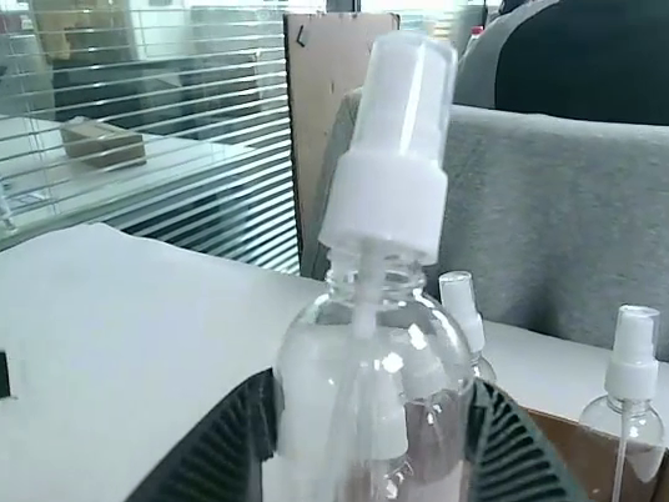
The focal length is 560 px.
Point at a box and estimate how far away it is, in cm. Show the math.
Pixel: (100, 144)
Opposite edges: (61, 132), (144, 159)
Apparent size = √((144 - 61)² + (159 - 132)²) = 87 px
True size ≈ 14.4 cm
Distance = focal length · true size / apparent size = 560 · 14.4 / 87 = 92.7 cm
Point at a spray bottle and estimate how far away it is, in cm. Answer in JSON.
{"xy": [375, 377], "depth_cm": 11.5}
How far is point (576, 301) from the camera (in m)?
0.52
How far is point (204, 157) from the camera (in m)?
1.12
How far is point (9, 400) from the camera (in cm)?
43.6
